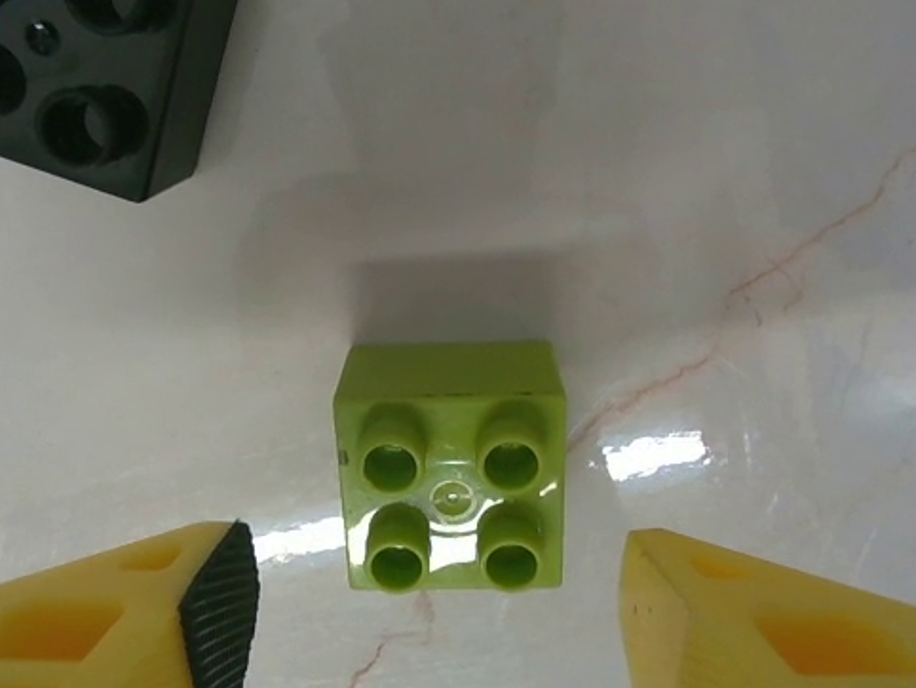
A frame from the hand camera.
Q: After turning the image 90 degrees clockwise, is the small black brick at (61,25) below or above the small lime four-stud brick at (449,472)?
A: above
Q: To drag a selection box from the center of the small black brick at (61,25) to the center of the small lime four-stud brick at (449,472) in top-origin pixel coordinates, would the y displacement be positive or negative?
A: positive
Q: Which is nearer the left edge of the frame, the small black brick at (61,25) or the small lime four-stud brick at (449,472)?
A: the small black brick
